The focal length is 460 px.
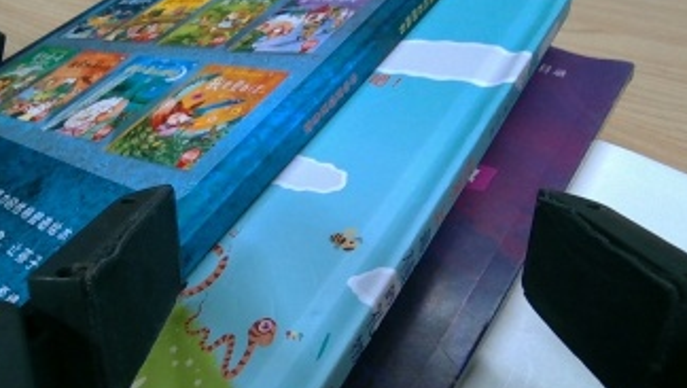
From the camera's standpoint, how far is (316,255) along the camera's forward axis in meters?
0.10

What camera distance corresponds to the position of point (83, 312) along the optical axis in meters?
0.06

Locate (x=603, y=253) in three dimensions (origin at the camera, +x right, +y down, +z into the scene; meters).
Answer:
(0.042, 0.010, 0.077)

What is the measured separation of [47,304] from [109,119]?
0.12 m

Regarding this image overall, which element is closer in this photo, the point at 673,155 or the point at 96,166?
the point at 96,166

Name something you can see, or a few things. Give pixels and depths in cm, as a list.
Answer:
- snake [263, 331]: 9.3 cm
- purple book [501, 198]: 13.8 cm

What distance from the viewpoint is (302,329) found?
0.09 meters

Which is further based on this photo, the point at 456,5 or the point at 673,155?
the point at 673,155

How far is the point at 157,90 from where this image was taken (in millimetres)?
169

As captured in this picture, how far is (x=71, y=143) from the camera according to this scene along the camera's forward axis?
15.6 cm

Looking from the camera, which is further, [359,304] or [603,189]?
[603,189]

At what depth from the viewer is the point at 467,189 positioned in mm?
140

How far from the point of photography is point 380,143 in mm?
128

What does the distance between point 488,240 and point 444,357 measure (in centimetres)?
3.6

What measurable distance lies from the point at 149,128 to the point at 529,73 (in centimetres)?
12.3

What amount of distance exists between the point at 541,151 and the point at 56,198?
5.76 inches

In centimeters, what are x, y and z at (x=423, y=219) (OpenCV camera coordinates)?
(1.8, 0.6, 10.6)

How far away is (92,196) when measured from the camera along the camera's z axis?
120mm
